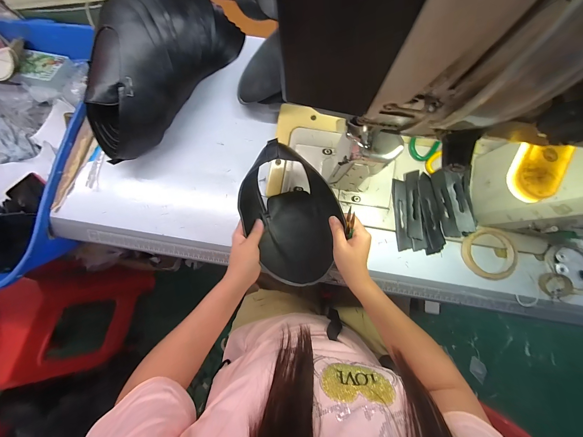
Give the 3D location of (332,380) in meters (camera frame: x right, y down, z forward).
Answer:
(0.046, 0.180, 0.274)

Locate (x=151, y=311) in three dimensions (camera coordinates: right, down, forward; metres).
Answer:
(-0.644, 0.427, 1.129)

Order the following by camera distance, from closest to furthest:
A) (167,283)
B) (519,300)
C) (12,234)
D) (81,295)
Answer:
1. (519,300)
2. (12,234)
3. (81,295)
4. (167,283)

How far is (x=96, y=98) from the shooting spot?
41.3 cm

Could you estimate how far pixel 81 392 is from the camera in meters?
0.944

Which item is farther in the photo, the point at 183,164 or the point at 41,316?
the point at 41,316

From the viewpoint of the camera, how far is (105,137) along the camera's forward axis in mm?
466

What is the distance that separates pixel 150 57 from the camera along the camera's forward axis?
418 mm

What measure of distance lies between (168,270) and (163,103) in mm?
915

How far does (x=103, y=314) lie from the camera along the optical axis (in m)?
1.067

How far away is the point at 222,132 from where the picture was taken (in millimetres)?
534

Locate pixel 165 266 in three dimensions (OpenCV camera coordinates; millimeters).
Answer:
(-578, 218, 1128)

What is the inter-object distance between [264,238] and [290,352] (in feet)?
0.650

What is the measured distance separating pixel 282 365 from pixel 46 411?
1.164m

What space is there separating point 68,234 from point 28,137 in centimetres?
39.7

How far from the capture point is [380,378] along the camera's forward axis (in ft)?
0.924

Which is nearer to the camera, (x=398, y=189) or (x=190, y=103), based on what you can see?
(x=398, y=189)

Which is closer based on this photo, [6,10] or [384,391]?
[384,391]

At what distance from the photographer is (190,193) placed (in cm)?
50.3

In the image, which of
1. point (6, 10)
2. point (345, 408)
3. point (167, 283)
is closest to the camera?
point (345, 408)

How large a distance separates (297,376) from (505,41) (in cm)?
30.5

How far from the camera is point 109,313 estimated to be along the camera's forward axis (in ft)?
3.537

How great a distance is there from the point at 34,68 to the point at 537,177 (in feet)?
3.375
